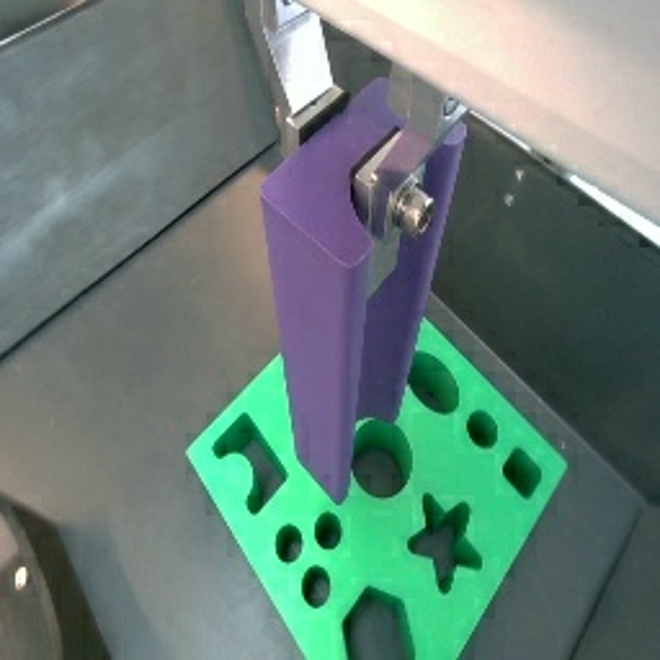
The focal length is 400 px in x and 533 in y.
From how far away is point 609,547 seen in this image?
0.350m

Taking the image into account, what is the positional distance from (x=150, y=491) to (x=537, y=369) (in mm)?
389

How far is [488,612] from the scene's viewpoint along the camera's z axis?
1.090ft

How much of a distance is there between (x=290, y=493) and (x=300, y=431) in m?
0.134

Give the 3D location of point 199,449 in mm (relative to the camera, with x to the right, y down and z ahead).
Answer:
(-105, 77, 344)

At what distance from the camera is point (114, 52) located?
42.9 centimetres

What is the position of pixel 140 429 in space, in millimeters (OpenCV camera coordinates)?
(-185, 76, 406)

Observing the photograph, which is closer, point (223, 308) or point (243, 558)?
point (243, 558)

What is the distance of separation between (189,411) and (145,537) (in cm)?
9.6

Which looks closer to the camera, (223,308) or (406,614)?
(406,614)

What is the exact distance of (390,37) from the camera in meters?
0.077

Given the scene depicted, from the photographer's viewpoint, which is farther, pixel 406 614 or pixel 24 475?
pixel 24 475

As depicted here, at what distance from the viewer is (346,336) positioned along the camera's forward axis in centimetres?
12.9

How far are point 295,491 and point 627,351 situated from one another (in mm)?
288

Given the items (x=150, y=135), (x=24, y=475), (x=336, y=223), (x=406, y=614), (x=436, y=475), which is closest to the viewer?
(x=336, y=223)

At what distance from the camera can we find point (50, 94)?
1.345 ft

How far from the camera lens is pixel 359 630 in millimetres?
327

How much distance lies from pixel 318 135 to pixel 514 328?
0.347 meters

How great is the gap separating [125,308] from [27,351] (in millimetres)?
109

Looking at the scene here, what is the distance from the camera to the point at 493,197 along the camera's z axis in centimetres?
37.4

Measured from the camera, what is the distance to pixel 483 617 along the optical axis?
1.086 feet

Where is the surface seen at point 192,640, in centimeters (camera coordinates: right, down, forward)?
(-10.8, 19.2, 32.8)

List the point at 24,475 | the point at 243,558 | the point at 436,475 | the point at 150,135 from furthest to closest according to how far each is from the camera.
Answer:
the point at 150,135
the point at 24,475
the point at 243,558
the point at 436,475
